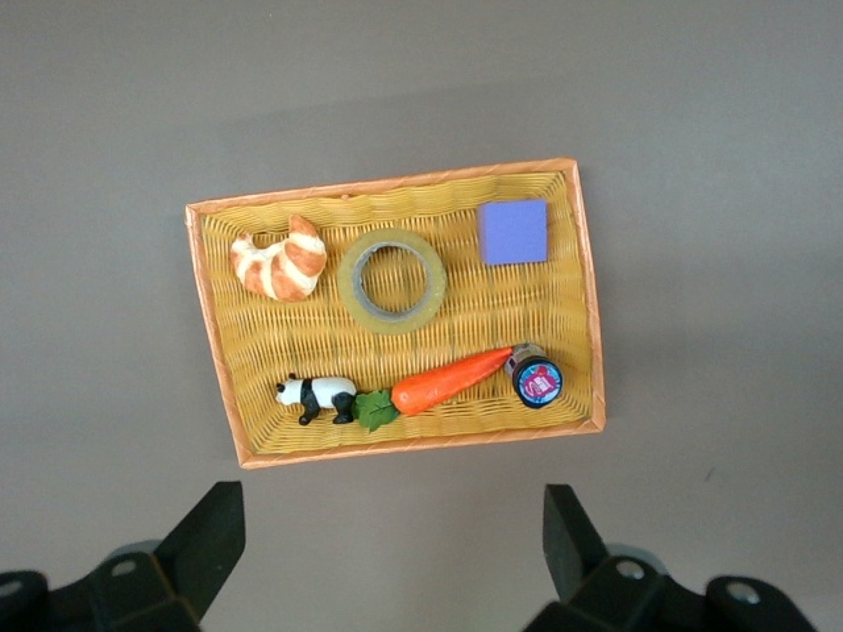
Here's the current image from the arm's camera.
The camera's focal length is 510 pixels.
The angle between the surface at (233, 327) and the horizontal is 67°.
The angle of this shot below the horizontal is 82°.
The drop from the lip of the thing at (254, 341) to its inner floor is 6.5 centimeters.
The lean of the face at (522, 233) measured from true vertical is 89°.
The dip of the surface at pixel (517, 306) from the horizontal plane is 2°.
